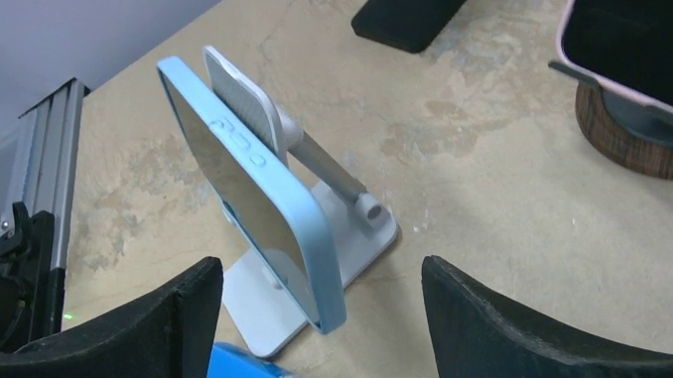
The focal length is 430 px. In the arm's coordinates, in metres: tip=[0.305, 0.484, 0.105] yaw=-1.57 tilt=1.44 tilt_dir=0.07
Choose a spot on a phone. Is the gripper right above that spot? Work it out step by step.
Phone: at (273, 208)
Where the gripper would land: (322, 264)
Gap right in the picture ≈ -0.007 m
Gap up in the picture ≈ 0.012 m
Picture right, in the arm's axes = (cos(yaw), sin(yaw)) = (cos(-1.57), sin(-1.57)) = (0.001, -1.000)
Picture up, in the arm's axes = (-sin(yaw), cos(yaw)) = (1.000, 0.001)
Move = gap right · picture right + gap up · picture up = -0.007 · (0.001, -1.000) + 0.012 · (1.000, 0.001) = (0.012, 0.007) m
Target = tip + move = (0.305, 0.484) + (0.012, 0.007) = (0.317, 0.491) m
Length of the move = √(0.012² + 0.007²) = 0.014 m
Lined up (within 0.02 m)? 0.014 < 0.02, so yes
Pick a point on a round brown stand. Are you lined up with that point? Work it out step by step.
Round brown stand: at (653, 158)
Where the gripper would land: (322, 264)
Gap right in the picture ≈ 0.127 m
Gap up in the picture ≈ 0.059 m
Picture right, in the arm's axes = (cos(yaw), sin(yaw)) = (cos(-1.57), sin(-1.57)) = (0.001, -1.000)
Picture up, in the arm's axes = (-sin(yaw), cos(yaw)) = (1.000, 0.001)
Move = gap right · picture right + gap up · picture up = 0.127 · (0.001, -1.000) + 0.059 · (1.000, 0.001) = (0.059, -0.127) m
Target = tip + move = (0.305, 0.484) + (0.059, -0.127) = (0.364, 0.357) m
Length of the move = √(0.059² + (-0.127)²) = 0.140 m
Lined up (within 0.02 m)? 0.140 ≥ 0.02, so no
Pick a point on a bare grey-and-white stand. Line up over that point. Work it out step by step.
Bare grey-and-white stand: at (261, 307)
Where the gripper would land: (322, 264)
Gap right in the picture ≈ -0.080 m
Gap up in the picture ≈ 0.022 m (measured parallel to the ground, though from here the point appears below the landing spot)
Picture right, in the arm's axes = (cos(yaw), sin(yaw)) = (cos(-1.57), sin(-1.57)) = (0.001, -1.000)
Picture up, in the arm's axes = (-sin(yaw), cos(yaw)) = (1.000, 0.001)
Move = gap right · picture right + gap up · picture up = -0.080 · (0.001, -1.000) + 0.022 · (1.000, 0.001) = (0.022, 0.080) m
Target = tip + move = (0.305, 0.484) + (0.022, 0.080) = (0.327, 0.564) m
Length of the move = √(0.022² + 0.080²) = 0.083 m
Already lined up (within 0.02 m)? 0.083 ≥ 0.02, so no
